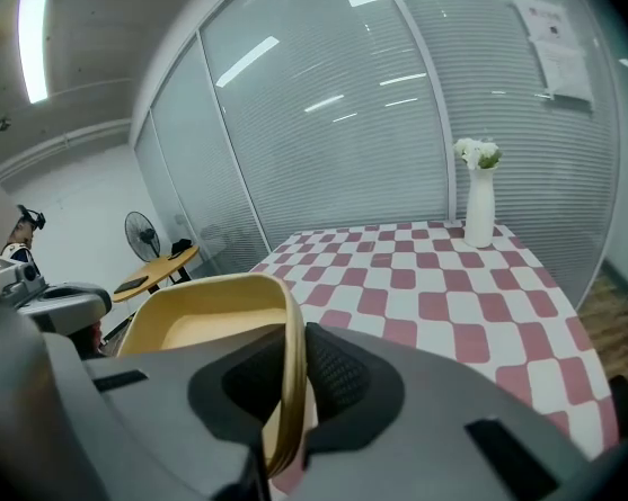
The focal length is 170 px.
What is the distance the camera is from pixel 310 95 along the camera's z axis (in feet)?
1.930

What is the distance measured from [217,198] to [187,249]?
2.340 ft

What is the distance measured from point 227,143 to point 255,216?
520 mm

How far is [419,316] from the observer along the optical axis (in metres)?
0.314

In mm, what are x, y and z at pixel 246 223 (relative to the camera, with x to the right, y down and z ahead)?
(-499, -198, 1183)

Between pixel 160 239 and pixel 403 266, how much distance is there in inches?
118.45

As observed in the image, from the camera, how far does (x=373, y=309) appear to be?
0.372 meters

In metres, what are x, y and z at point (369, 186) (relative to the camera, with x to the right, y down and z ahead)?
(0.251, -0.287, 0.717)

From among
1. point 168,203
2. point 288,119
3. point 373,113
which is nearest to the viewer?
point 373,113

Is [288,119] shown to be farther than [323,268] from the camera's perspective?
Yes

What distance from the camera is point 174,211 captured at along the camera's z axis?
64.54 inches

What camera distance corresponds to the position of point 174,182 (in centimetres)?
136.2

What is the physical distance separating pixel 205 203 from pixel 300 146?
1037 millimetres

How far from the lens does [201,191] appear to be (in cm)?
123.2

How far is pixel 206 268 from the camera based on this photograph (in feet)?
6.347

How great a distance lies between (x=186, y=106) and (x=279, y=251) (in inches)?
53.55

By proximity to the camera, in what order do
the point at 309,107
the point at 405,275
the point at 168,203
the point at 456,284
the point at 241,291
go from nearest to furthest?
the point at 241,291 < the point at 456,284 < the point at 405,275 < the point at 309,107 < the point at 168,203

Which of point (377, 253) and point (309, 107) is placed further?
point (309, 107)

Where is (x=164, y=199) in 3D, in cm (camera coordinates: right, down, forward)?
(-189.5, -62.5, 164.5)

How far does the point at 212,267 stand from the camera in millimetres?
1833

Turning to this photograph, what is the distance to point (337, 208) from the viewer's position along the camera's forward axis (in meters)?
0.839

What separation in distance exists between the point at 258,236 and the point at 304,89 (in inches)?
37.69

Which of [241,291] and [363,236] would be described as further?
[363,236]
